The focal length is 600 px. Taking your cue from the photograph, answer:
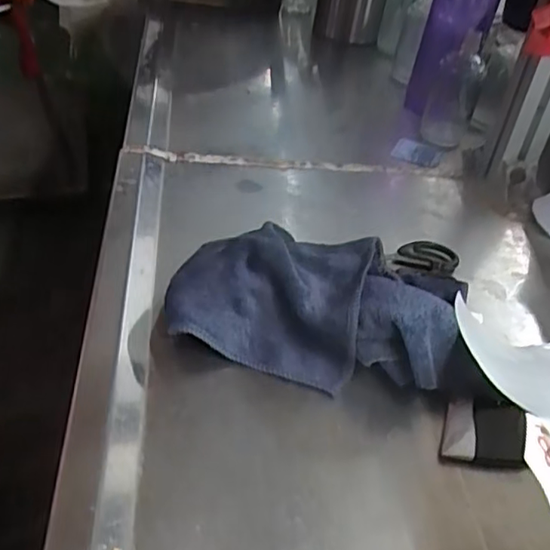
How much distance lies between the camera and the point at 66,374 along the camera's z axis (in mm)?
1110

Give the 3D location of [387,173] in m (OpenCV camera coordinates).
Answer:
(0.120, -0.108, 0.636)

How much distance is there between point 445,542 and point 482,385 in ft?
0.36

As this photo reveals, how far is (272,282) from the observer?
1.390 ft

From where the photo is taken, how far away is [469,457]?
1.243 feet

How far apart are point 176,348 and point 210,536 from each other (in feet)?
0.46

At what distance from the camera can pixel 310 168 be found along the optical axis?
620 millimetres

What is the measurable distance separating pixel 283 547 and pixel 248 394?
10.3 cm

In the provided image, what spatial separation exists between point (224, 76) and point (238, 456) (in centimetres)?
60.2

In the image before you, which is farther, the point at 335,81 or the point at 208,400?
the point at 335,81

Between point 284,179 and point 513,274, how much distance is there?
0.781 feet

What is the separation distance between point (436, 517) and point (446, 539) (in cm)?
1.4

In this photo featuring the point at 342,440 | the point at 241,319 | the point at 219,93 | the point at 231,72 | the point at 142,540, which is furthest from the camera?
the point at 219,93

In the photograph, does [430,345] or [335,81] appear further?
[335,81]

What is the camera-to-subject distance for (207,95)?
88.3 centimetres

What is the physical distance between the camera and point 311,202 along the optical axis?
59.8 cm

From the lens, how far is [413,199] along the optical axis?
61.7cm

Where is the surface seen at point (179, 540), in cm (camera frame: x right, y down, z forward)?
(-5.1, 14.1, 32.3)

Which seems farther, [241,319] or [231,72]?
[231,72]

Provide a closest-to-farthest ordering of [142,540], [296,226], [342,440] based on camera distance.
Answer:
1. [142,540]
2. [342,440]
3. [296,226]

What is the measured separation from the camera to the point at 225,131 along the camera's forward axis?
1.01m

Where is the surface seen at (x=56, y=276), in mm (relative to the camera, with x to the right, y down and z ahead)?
(-512, 3, 1421)

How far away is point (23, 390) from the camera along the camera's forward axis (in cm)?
109.8
